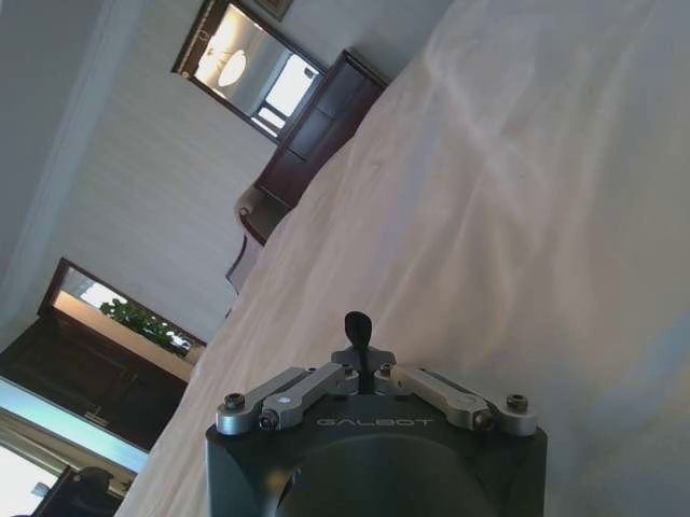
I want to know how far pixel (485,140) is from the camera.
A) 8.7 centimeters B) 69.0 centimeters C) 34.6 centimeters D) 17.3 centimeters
C
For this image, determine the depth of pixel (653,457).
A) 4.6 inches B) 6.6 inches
A
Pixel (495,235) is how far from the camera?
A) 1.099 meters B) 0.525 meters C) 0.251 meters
C
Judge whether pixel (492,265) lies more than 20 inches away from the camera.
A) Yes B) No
B
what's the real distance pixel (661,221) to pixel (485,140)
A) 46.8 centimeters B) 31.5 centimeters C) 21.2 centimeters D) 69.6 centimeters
C
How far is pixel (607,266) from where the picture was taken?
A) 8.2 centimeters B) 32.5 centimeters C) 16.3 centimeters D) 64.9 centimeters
C
